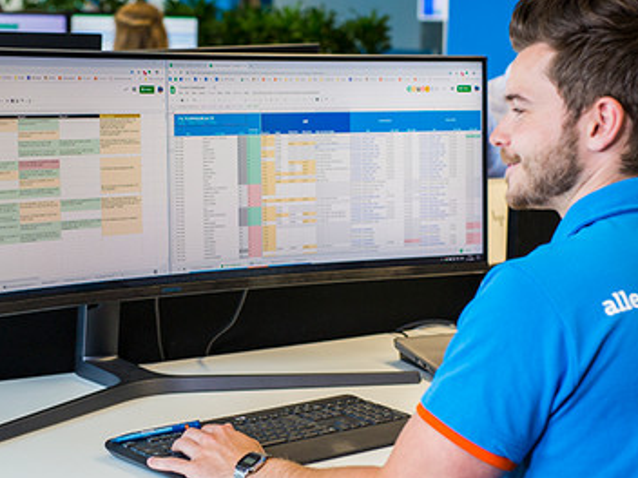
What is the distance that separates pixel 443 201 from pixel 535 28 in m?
0.64

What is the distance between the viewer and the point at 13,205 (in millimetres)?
1642

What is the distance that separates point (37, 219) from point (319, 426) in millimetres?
467

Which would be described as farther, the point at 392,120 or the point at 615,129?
the point at 392,120

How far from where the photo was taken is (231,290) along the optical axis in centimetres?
188

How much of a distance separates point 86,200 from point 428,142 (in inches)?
21.9

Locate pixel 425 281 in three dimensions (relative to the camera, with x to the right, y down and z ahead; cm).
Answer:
(19, 8, 225)

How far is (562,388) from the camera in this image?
47.8 inches

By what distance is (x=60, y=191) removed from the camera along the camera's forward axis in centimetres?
168

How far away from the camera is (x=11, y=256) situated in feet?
5.41

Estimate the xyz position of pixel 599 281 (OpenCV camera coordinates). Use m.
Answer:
(0.27, 0.04, 1.22)

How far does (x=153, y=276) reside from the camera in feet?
5.89

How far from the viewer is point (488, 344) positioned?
1.22 m

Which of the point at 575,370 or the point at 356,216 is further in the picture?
the point at 356,216

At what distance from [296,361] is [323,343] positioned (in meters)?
0.15

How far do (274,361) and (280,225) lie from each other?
0.82 ft

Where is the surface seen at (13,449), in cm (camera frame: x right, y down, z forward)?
(-38, 26, 155)

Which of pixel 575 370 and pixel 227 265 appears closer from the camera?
pixel 575 370

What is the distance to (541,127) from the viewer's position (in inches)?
53.5

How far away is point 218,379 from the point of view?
1835 millimetres

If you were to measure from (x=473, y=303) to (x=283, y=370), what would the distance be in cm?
72
